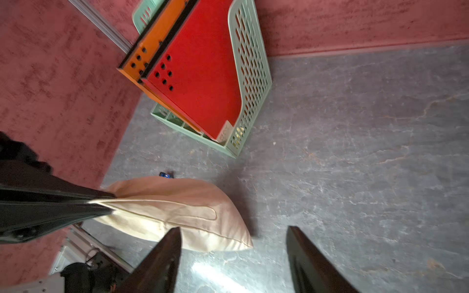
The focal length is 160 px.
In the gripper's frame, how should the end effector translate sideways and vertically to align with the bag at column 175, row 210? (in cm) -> 7.0 cm to the left; 6.9 cm down
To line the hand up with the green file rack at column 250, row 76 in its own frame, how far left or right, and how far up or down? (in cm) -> 4.4 cm to the right; 4.5 cm up
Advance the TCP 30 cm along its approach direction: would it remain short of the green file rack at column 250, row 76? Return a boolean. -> true
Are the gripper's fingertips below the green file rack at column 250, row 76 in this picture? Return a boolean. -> true
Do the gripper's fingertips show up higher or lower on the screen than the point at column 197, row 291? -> higher
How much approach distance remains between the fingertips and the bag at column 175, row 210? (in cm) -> 8.2 cm
